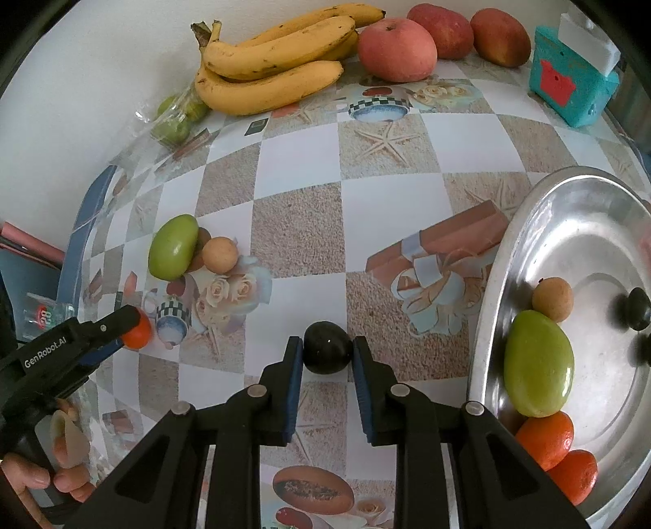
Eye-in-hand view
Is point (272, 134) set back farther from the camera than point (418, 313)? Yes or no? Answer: yes
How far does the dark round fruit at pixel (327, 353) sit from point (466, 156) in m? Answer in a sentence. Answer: A string stretched from point (466, 156) to the dark round fruit at pixel (327, 353) would measure 0.150 meters.
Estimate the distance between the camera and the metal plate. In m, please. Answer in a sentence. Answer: The distance between the lens and the metal plate is 0.087 meters.
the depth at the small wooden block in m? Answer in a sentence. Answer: I don't see any small wooden block in this image.
